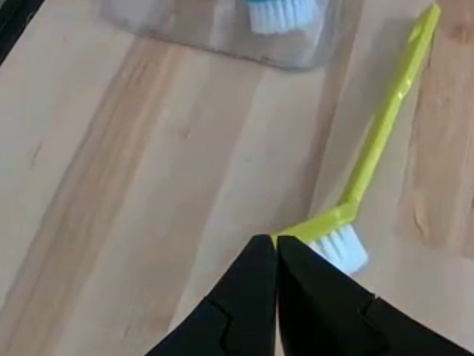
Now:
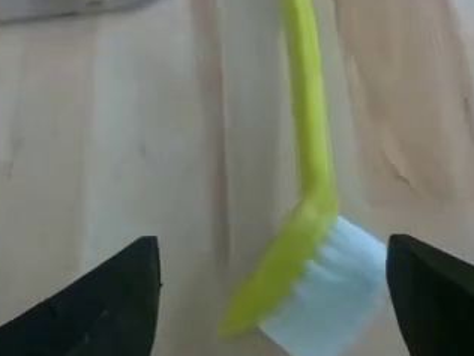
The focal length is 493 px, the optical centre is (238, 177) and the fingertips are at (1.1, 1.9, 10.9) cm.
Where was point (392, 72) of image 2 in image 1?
[435, 161]
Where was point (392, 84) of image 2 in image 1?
[432, 168]
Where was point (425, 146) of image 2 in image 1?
[438, 213]
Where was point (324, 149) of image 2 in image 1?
[363, 186]
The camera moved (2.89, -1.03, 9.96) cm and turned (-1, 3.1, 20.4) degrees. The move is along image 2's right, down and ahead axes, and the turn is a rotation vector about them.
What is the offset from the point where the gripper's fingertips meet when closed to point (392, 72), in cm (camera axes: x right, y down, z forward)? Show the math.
Match in image 1: (435, 161)
Lens distortion: small, but there's too little parallax to triangulate reliably
Depth by eye: about 17.2 cm
Right of the camera = (x - centre x) * depth / focal length = (392 - 238) * 17.2 / 493 = 5.4 cm
Down from the camera = (y - centre y) * depth / focal length = (72 - 177) * 17.2 / 493 = -3.7 cm
From the fingertips = (right, down, depth) - fingertips = (5.4, -3.7, 17.2) - (1.1, 1.9, 10.9) = (4.3, -5.6, 6.3) cm
Between the fingers? no
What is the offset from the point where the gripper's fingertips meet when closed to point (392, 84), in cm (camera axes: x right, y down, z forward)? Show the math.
Match in image 1: (432, 168)
Lens distortion: small
With the camera's turn undone = (432, 168) rotated by (1, -3.1, -20.4) degrees = (386, 99)
Disparity in y = 99 - 84 = 15 px
Pixels from centre = 99 - 177 = -78 px
Depth = (focal length * move down - pixels from centre * move ahead) / disparity = (493 * (-1.03) - (-78) * 9.96) / 15 = (-507.79 - (-776.88)) / 15 = 269.09 / 15 = 17.9 cm
Right of the camera = (x - centre x) * depth / focal length = (392 - 238) * 17.9 / 493 = 5.6 cm
Down from the camera = (y - centre y) * depth / focal length = (84 - 177) * 17.9 / 493 = -3.4 cm
From the fingertips = (right, down, depth) - fingertips = (5.6, -3.4, 17.9) - (1.1, 1.9, 10.9) = (4.5, -5.3, 7.0) cm
Between the fingers? no
